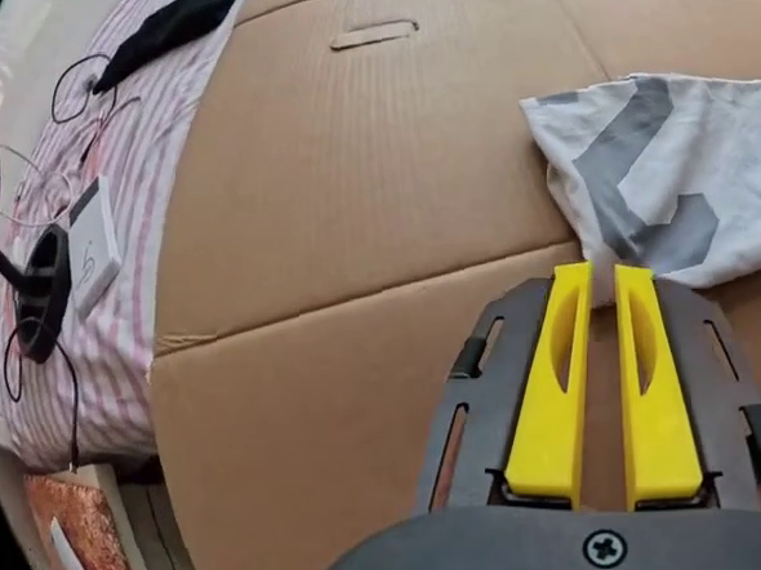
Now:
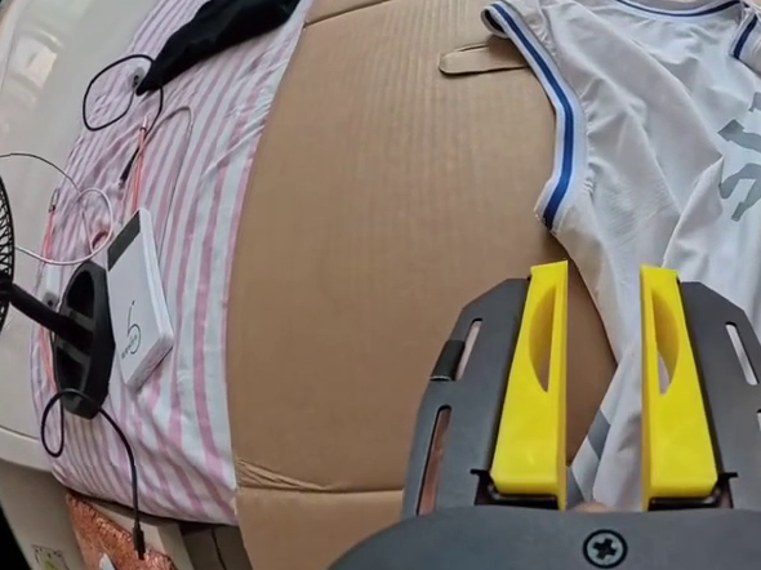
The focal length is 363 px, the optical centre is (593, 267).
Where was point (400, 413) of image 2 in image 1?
[281, 269]
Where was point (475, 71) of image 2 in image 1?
[361, 45]
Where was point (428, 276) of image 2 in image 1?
[312, 175]
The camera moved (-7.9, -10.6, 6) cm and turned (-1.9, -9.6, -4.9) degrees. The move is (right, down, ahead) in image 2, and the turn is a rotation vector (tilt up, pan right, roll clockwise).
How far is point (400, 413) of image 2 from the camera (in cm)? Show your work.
In image 1: (281, 269)
Lens distortion: too large to triangulate
Depth by eye: about 17.8 cm
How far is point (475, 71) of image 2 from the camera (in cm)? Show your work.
In image 1: (361, 45)
Lens distortion: too large to triangulate
Depth by eye: about 26.8 cm
